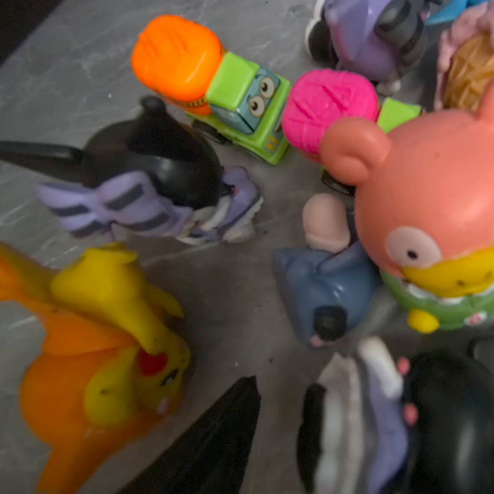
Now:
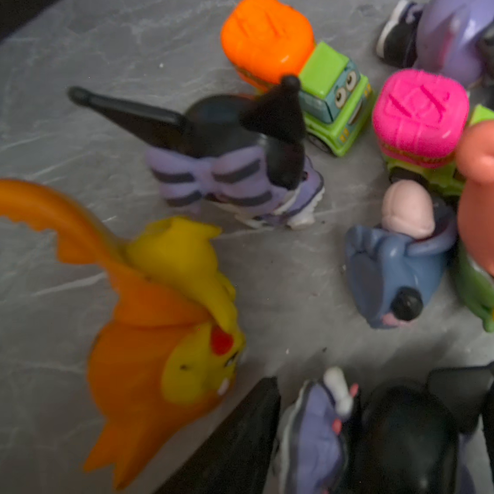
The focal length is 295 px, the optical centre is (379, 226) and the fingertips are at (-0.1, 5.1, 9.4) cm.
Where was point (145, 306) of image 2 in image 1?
[67, 337]
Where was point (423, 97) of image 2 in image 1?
[326, 97]
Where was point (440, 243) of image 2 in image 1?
[353, 253]
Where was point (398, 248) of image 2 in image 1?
[307, 267]
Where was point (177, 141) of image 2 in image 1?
[80, 174]
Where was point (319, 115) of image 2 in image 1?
[237, 127]
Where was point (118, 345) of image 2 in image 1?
[45, 376]
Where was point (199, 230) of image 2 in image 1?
[114, 257]
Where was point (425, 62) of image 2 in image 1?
[340, 58]
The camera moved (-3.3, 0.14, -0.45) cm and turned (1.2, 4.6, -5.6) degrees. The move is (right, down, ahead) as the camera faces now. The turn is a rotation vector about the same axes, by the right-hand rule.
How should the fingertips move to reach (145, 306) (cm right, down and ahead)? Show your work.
Same point in image 1: (67, 337)
Lens distortion: small
Without the rotation = (67, 337) rotated by (-1.2, -4.6, 5.6) degrees = (-2, 320)
Shift in x = -2 - 145 = -147 px
Pixels from centre = -2 - 379 = -381 px
Depth = (focal length × move right - pixels from centre × move ahead) / shift = (295 × (-3.3) - (-381) × (-0.45)) / (-147) = (-973.5 - 171.45) / (-147) = -1144.95 / (-147) = 7.8 cm
Right of the camera = (x - centre x) × depth / focal length = (145 - 379) × 7.8 / 295 = -6.2 cm
Down from the camera = (y - centre y) × depth / focal length = (306 - 226) × 7.8 / 295 = 2.1 cm
From the fingertips = (right, down, depth) - fingertips = (-6.2, 2.1, 7.8) - (-0.1, 5.1, 9.4) = (-6.1, -3.0, -1.6) cm
Between the fingers? no
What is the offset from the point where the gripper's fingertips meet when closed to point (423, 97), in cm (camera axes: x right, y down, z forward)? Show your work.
Same point in image 1: (326, 97)
Lens distortion: small
Without the rotation = (326, 97) rotated by (-1.2, -4.6, 5.6) degrees = (315, 97)
Shift in x = 315 - 423 = -108 px
Pixels from centre = 315 - 379 = -64 px
Depth = (focal length × move right - pixels from centre × move ahead) / shift = (295 × (-3.3) - (-64) × (-0.45)) / (-108) = (-973.5 - 28.8) / (-108) = -1002.3 / (-108) = 9.3 cm
Right of the camera ≈ 1.4 cm
Down from the camera ≈ -3.8 cm
From the fingertips = (right, down, depth) - fingertips = (1.4, -3.8, 9.3) - (-0.1, 5.1, 9.4) = (1.5, -8.9, -0.1) cm
Between the fingers? no
